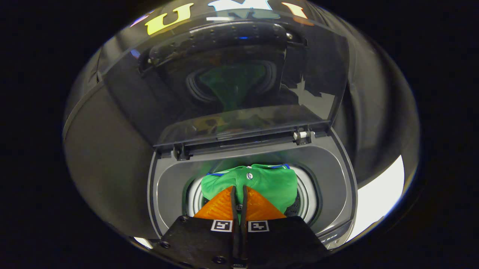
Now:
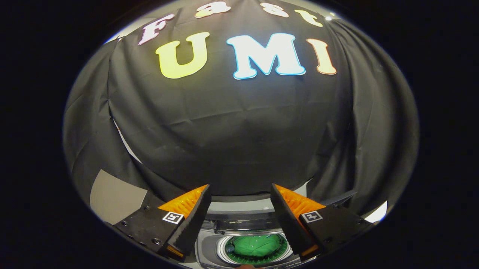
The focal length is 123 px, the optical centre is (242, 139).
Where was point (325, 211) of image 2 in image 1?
on the gripper
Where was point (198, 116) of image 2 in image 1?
hidden
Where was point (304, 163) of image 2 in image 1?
hidden
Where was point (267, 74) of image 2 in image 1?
[244, 18]
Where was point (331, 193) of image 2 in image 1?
hidden
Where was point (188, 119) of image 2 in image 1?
hidden
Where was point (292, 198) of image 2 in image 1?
on the gripper
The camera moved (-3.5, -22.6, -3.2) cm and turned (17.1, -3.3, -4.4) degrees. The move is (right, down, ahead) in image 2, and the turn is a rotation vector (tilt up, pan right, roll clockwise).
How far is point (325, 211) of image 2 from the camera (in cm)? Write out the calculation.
Same point in image 1: it moves with the camera, so can't triangulate
Estimated depth ~ 6.3 cm
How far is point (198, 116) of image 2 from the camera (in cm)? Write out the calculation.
Same point in image 1: hidden, so can't triangulate
Estimated depth ~ 62.2 cm
